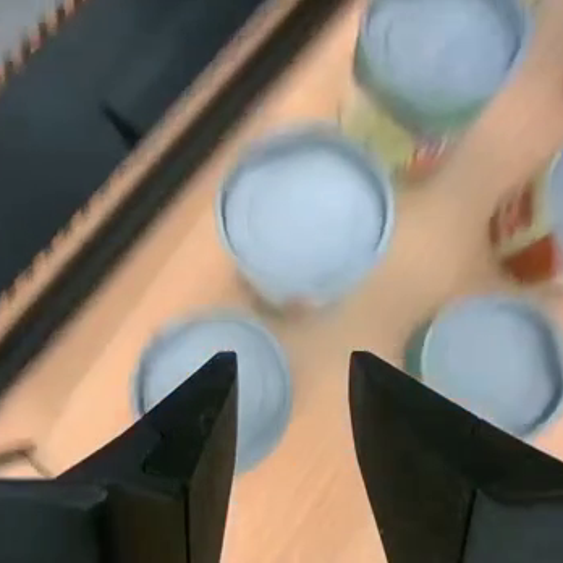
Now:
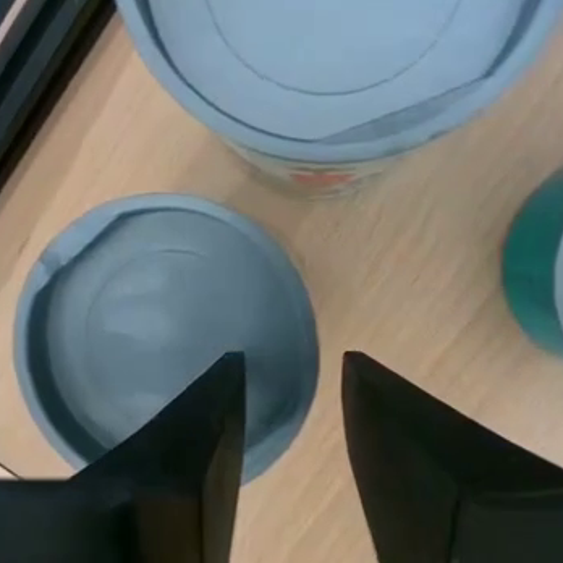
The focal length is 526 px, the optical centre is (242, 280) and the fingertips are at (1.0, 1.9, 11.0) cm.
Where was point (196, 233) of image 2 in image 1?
[233, 334]
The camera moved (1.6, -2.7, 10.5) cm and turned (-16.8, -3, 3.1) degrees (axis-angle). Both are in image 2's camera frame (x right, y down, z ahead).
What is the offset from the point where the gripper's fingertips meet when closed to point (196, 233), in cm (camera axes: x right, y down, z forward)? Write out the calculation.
Same point in image 1: (233, 334)
Lens distortion: small
With the camera's turn undone = (233, 334) rotated by (16.8, 3, -3.1) degrees = (260, 178)
Disparity in x = 260 - 196 = 64 px
Pixels from centre = 260 - 242 = 18 px
Depth = (focal length * move right - pixels from centre * move ahead) / disparity = (526 * 1.6 - 18 * 10.5) / 64 = (841.6 - 189) / 64 = 652.6 / 64 = 10.2 cm
Right of the camera = (x - centre x) * depth / focal length = (196 - 242) * 10.2 / 526 = -0.9 cm
Down from the camera = (y - centre y) * depth / focal length = (233 - 280) * 10.2 / 526 = -0.9 cm
Offset = (right, down, depth) - fingertips = (-0.9, -0.9, 10.2) - (1.0, 1.9, 11.0) = (-1.9, -2.8, -0.8) cm
Would closing now pinch that exact spot? no
